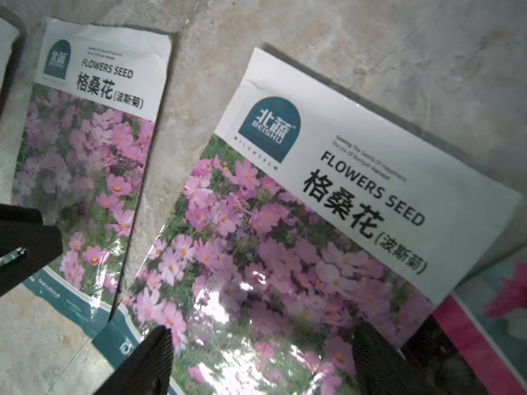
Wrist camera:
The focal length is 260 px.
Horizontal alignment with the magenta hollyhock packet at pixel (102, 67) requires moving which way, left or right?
Left
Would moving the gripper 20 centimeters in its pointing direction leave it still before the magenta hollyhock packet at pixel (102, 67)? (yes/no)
No
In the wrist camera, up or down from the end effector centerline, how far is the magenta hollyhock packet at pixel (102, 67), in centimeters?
8.3 centimeters up
